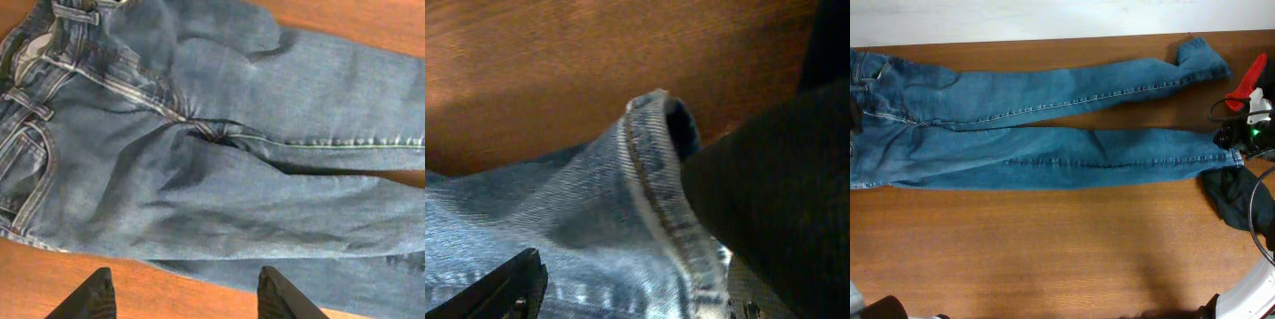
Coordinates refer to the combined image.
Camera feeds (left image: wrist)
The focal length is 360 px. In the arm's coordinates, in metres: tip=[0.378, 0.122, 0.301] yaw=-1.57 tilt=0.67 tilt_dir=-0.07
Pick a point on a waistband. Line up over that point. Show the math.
Waistband: at (13, 105)
Going straight down, the gripper lands at: (171, 250)
Offset right in the picture ≈ -0.181 m
Offset up in the picture ≈ 0.155 m
Picture right, in the arm's axes = (cos(yaw), sin(yaw)) = (cos(-1.57), sin(-1.57)) = (0.001, -1.000)
Picture up, in the arm's axes = (-sin(yaw), cos(yaw)) = (1.000, 0.001)
Move = offset right × picture right + offset up × picture up = -0.181 × (0.001, -1.000) + 0.155 × (1.000, 0.001) = (0.155, 0.181) m
Goal = tip + move = (0.378, 0.122) + (0.155, 0.181) = (0.533, 0.303) m
Distance to move = √(0.155² + 0.181²) = 0.238 m
Lined up before the move (within 0.02 m)? 0.238 ≥ 0.02, so no
